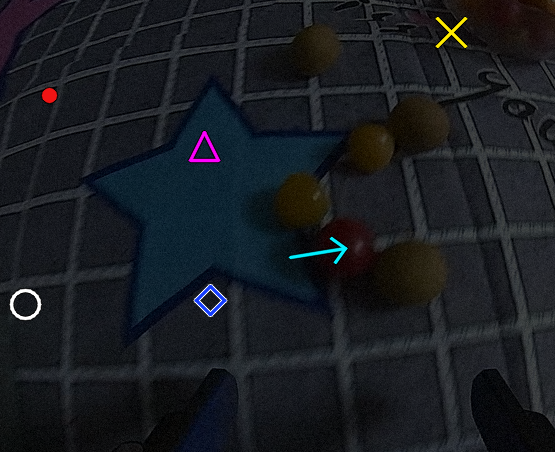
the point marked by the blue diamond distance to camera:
150 mm
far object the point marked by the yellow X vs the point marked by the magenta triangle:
The point marked by the yellow X
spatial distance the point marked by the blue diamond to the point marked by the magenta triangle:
74 mm
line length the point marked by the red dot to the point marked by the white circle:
135 mm
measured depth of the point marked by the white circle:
156 mm
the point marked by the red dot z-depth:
212 mm
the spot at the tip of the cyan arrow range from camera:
136 mm
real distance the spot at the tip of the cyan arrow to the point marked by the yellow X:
178 mm
